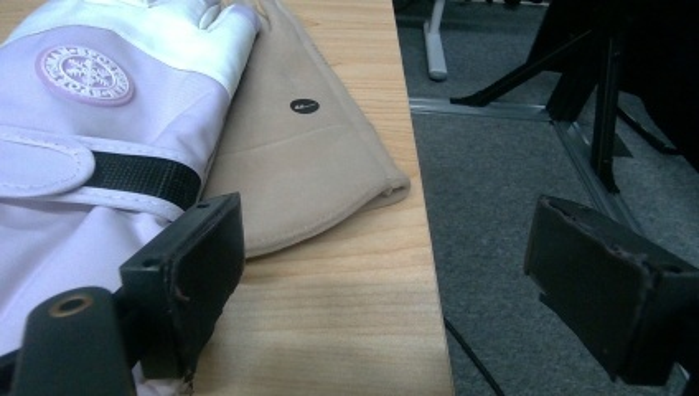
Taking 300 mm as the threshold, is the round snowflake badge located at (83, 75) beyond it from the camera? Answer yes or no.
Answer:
no
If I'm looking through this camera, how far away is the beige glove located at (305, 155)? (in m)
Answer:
roughly 0.172 m
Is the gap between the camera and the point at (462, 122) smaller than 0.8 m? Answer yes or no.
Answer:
no
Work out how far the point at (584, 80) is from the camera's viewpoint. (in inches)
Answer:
roughly 41.0 in
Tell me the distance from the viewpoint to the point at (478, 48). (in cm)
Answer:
roughly 143.6 cm
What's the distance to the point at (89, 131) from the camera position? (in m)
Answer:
roughly 0.121 m
